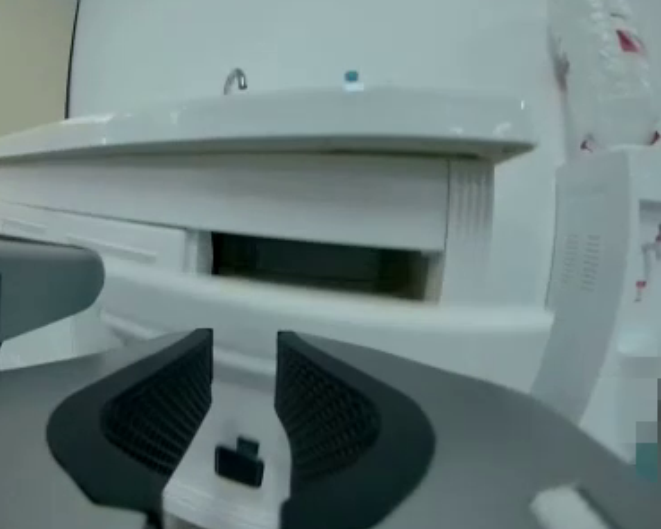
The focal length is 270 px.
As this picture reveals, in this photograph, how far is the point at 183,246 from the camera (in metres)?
0.297

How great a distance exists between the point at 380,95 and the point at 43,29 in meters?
1.514

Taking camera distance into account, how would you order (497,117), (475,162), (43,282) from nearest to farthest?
1. (43,282)
2. (497,117)
3. (475,162)

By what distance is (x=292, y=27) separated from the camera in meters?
0.601

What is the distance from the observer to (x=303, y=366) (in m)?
0.099

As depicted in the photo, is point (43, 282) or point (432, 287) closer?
point (43, 282)

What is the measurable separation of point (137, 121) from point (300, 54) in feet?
1.981

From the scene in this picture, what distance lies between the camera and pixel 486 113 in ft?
0.678

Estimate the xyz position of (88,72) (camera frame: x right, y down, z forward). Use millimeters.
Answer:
(-994, -797, 653)

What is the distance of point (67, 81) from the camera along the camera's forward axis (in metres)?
0.647

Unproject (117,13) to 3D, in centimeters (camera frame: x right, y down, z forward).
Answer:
(-83.8, -104.7, 58.5)

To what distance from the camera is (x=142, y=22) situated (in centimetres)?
59.9

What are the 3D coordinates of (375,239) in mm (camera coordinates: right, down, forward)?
(46, -25, 287)

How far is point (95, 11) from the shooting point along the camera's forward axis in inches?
22.77

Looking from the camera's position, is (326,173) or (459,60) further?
(459,60)

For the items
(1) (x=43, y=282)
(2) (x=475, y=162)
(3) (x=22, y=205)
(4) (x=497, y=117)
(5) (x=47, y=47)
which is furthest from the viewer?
(5) (x=47, y=47)

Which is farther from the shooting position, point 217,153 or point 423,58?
point 423,58

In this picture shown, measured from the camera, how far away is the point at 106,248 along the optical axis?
306mm

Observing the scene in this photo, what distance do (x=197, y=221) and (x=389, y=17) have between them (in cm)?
77.5

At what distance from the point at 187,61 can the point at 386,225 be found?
2.852ft

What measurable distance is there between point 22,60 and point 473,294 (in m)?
1.542

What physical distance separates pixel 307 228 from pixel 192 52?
833 millimetres

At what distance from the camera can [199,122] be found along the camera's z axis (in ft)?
0.726
